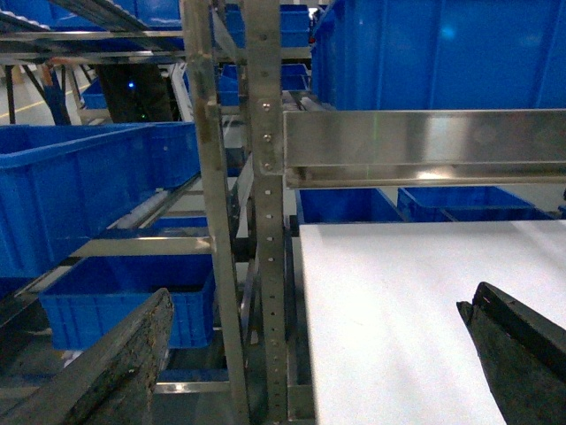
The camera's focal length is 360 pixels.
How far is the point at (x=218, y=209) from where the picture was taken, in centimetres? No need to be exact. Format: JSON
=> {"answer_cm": 62}
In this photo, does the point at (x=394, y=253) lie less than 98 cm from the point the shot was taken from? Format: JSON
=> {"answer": true}
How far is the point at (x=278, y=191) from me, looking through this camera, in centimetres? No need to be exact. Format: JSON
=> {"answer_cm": 63}
